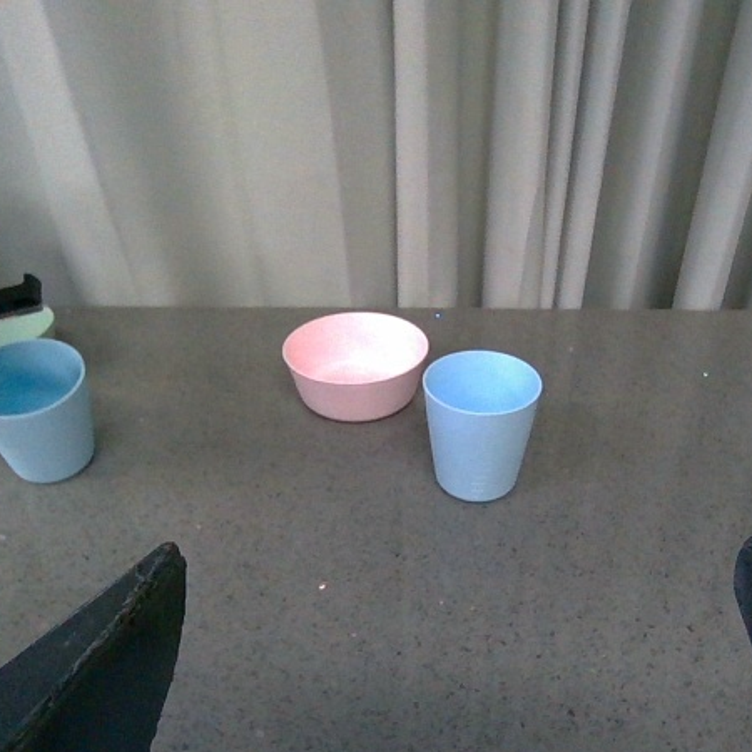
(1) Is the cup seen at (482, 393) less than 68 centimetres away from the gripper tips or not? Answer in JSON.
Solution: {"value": true}
